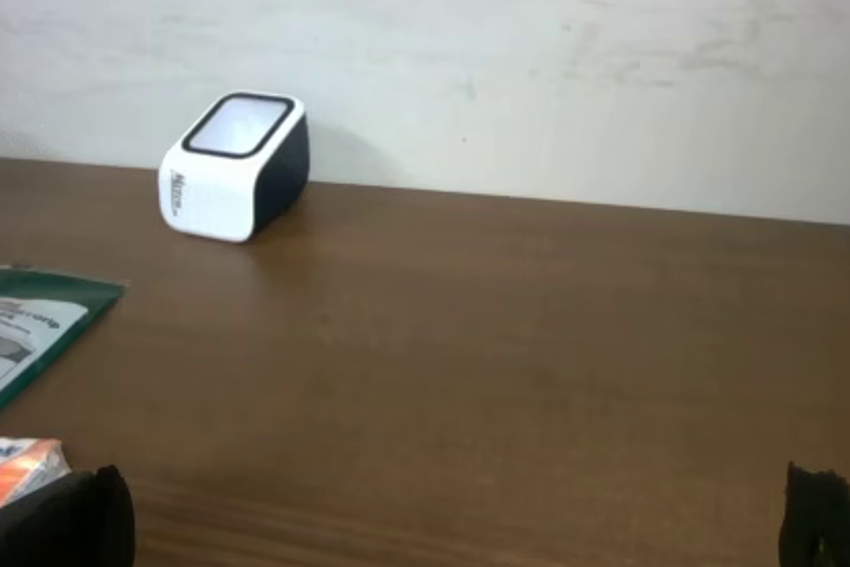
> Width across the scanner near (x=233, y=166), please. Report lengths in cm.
About 12.6 cm, judging by the image.
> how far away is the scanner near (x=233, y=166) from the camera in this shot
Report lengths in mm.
Somewhere near 518 mm.
